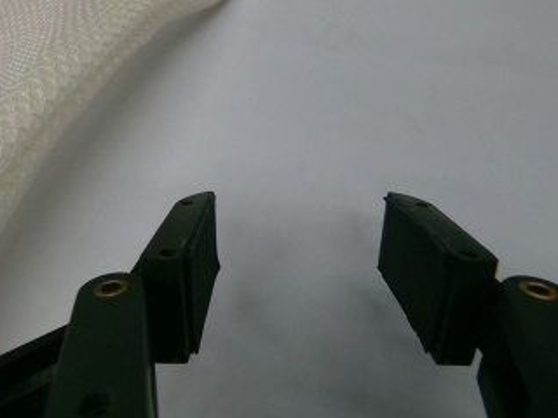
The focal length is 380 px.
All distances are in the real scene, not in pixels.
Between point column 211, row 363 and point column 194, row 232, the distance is 0.046m.
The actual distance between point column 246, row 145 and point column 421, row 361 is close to 0.097m.
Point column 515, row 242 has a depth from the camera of 0.125m.
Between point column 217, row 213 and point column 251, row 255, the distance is 0.021m.
